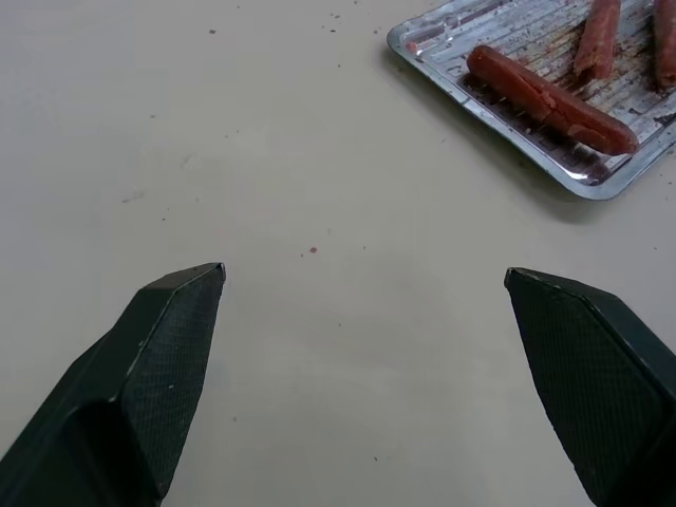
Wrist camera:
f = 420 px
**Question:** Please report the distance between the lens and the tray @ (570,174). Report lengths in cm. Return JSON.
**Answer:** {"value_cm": 17}

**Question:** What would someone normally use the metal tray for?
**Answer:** It is normally used for holding, cooking or serving food.

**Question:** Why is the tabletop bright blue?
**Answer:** It isn't blue; it's off-white.

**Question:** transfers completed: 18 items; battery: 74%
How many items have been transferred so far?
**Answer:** 18 items

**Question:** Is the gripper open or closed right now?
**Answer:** The gripper is open, with a wide gap between its jaws.

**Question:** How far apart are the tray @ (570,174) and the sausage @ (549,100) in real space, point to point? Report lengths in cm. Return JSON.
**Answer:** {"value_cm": 4}

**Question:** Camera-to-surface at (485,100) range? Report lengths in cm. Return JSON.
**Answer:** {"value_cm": 19}

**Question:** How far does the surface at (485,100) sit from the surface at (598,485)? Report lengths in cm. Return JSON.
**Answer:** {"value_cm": 17}

